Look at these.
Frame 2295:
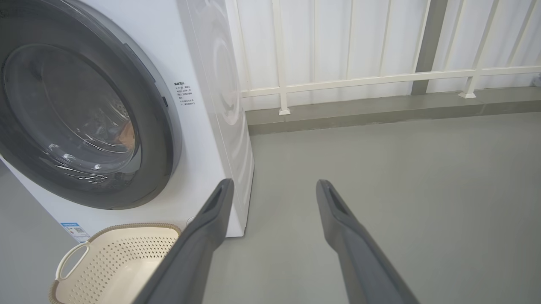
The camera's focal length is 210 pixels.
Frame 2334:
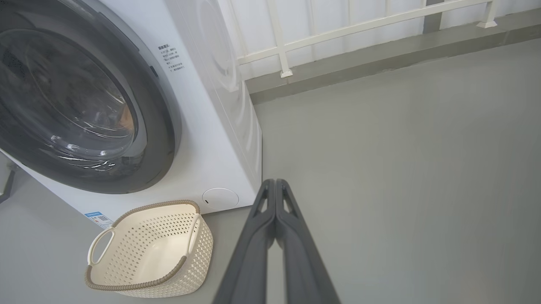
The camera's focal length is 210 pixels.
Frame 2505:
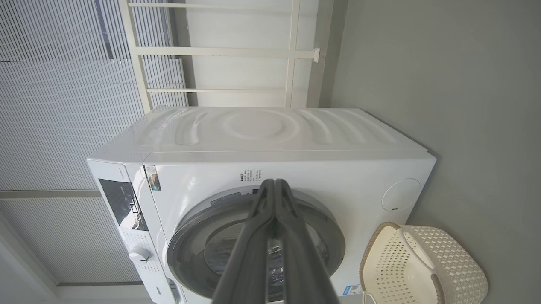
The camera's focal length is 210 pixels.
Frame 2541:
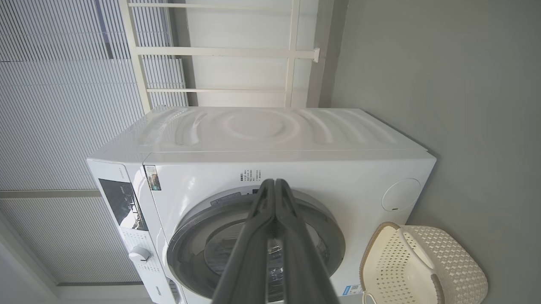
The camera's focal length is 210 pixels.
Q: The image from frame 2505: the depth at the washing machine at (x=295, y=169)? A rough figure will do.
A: Approximately 44 cm
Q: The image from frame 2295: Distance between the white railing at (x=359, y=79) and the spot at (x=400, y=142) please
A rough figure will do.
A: Approximately 41 cm
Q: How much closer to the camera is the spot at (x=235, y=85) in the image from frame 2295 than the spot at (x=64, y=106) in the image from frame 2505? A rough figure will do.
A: 50 cm
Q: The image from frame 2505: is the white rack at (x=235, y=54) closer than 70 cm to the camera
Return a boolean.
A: False
